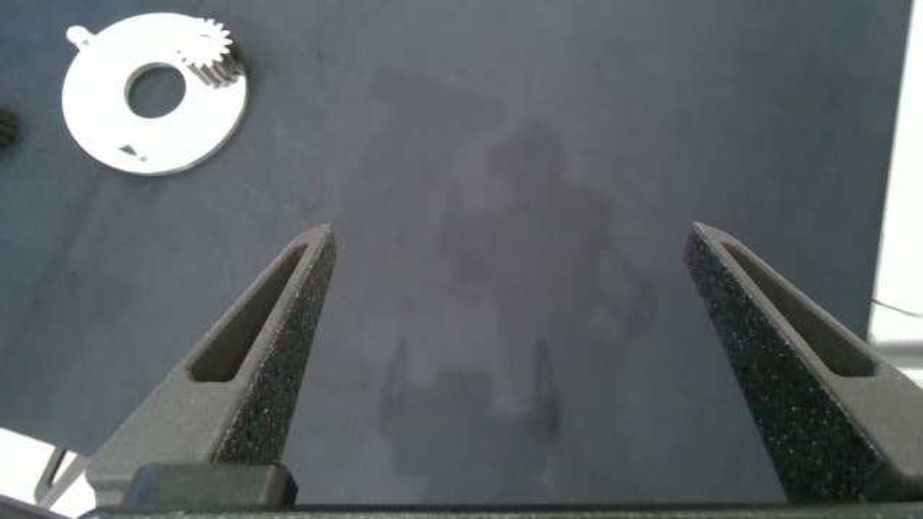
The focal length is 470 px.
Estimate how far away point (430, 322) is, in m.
0.352
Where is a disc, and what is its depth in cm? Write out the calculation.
Position in the image: (100, 130)
Endpoints: (62, 94), (247, 94)
Size in pixels = 247 - 62 = 185 px
True size ≈ 14.4 cm
Distance = focal length · true size / size in pixels = 470 · 14.4 / 185 = 36.6 cm
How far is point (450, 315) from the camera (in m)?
0.353
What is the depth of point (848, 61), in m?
0.406
